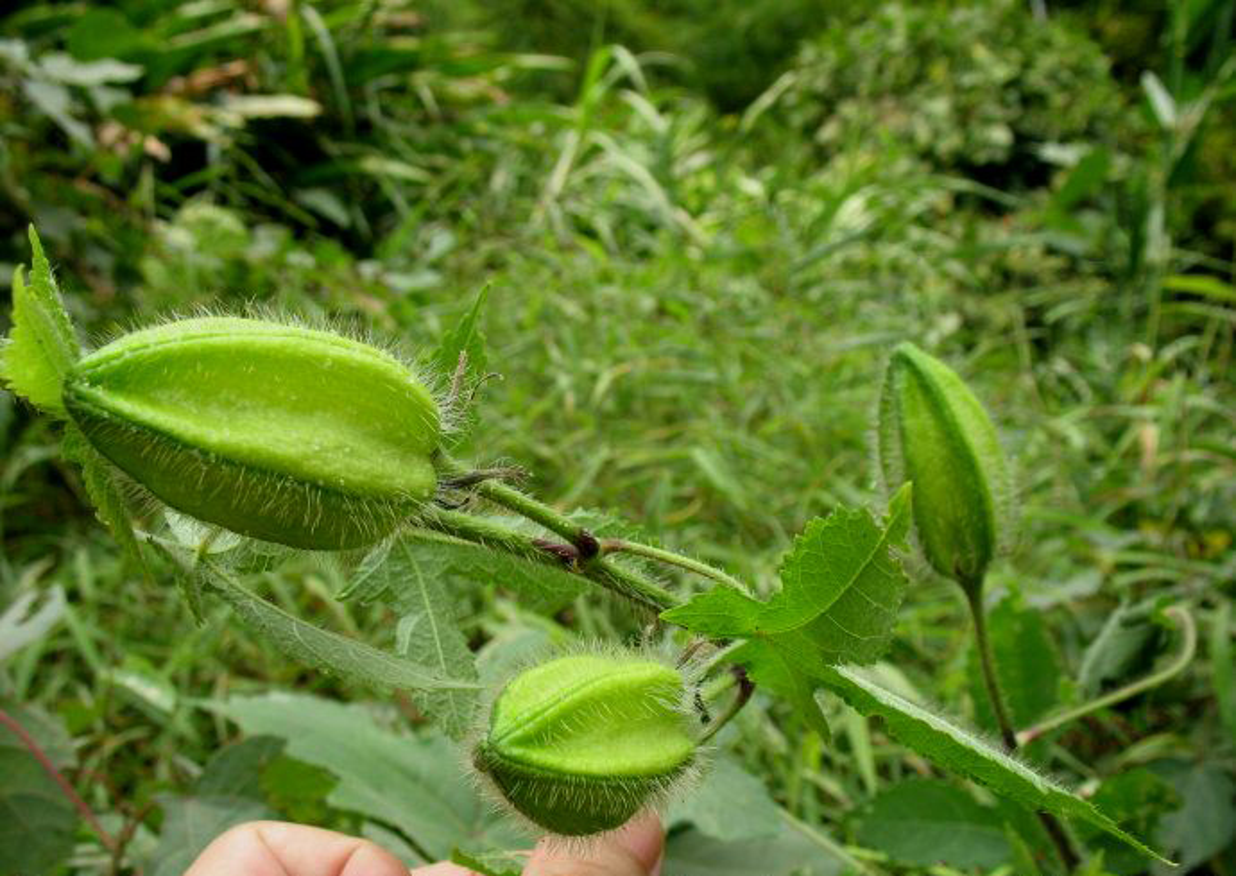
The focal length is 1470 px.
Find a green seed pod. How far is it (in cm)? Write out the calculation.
Location: (264, 429)
Edges: (63, 386), (432, 464)
Size in the image = sqrt((432 - 63)^2 + (464 - 386)^2) = 377 px
Real size ≈ 5.3 cm
Distance = focal length * real size / size in the image = 1470 * 5.3 / 377 = 20.7 cm
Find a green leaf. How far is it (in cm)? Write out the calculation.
Location: (968, 753)
Edges: (821, 674), (1165, 860)
Size in the image = sqrt((1165 - 821)^2 + (860 - 674)^2) = 391 px
Real size ≈ 5.4 cm
Distance = focal length * real size / size in the image = 1470 * 5.4 / 391 = 20.3 cm
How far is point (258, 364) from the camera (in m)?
0.209
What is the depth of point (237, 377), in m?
0.208
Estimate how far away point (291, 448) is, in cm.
20.6
